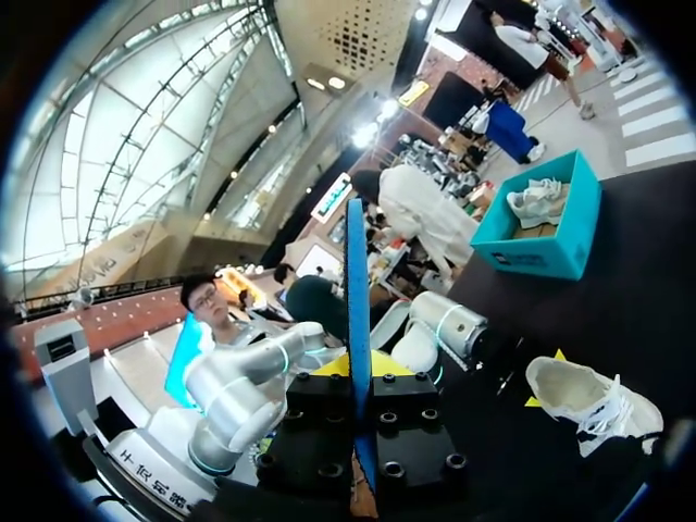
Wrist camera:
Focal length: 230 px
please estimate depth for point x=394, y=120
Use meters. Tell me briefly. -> Looks like 5.54 m.
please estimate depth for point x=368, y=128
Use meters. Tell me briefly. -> Looks like 5.92 m.
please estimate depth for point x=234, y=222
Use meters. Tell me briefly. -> Looks like 5.92 m.
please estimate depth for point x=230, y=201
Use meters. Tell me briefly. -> Looks like 5.31 m.
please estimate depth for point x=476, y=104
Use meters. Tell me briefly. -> Looks like 4.66 m.
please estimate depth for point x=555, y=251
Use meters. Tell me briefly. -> Looks like 0.34 m.
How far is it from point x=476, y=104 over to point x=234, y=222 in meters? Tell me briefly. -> Best guess: 7.82 m.
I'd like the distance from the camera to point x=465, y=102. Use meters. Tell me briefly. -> Depth: 4.72 m.
